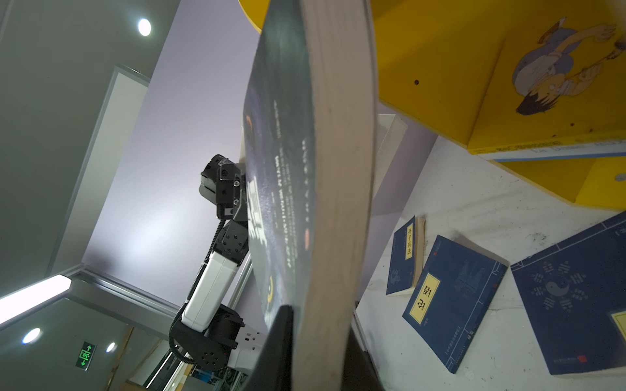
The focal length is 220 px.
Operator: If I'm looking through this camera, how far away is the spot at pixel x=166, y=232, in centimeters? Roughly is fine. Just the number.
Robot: 76
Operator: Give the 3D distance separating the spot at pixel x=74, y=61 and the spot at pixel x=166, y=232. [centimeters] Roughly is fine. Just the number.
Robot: 149
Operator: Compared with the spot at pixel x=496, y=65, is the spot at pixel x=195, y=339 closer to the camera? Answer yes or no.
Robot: No.
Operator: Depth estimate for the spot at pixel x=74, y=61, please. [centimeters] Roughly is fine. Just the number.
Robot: 140
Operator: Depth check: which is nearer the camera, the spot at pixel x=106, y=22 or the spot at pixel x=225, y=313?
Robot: spot at pixel x=225, y=313
